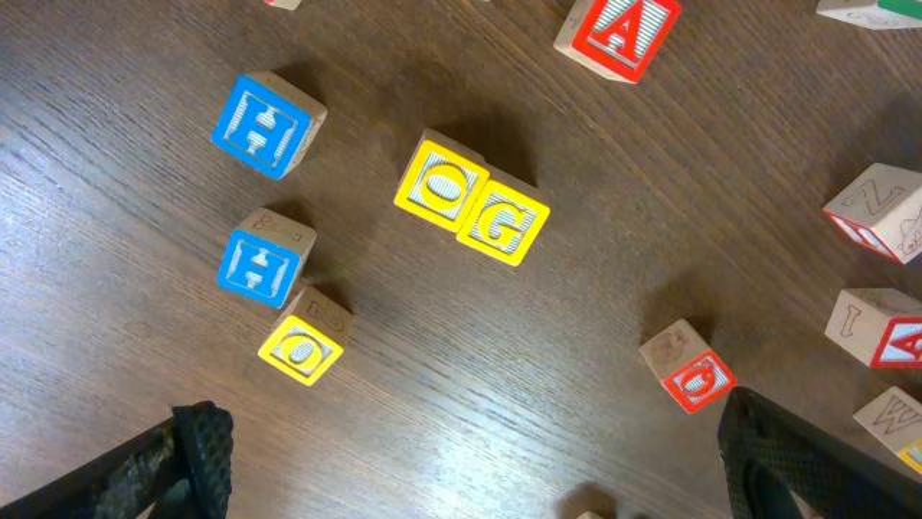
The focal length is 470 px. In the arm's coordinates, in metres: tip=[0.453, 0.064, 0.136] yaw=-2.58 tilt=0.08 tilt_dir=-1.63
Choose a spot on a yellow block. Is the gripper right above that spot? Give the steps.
Yellow block: pixel (507, 218)
Going straight down, the gripper lands at: (447, 235)
Gap right in the image ~ 0.025 m
Gap up in the image ~ 0.008 m
Image right, in the arm's axes = (cos(yaw), sin(yaw)) = (cos(-2.58), sin(-2.58)) = (-0.846, -0.533)
Image up, in the arm's axes = (-sin(yaw), cos(yaw)) = (0.533, -0.846)
Move = gap right * image right + gap up * image up = 0.025 * (-0.846, -0.533) + 0.008 * (0.533, -0.846) = (-0.017, -0.020) m
New position = tip + move = (0.453, 0.064) + (-0.017, -0.020) = (0.436, 0.044) m
Distance to move = sqrt((-0.017)**2 + (-0.020)**2) = 0.026 m
Lined up (within 0.02 m)? 0.026 >= 0.02, so no
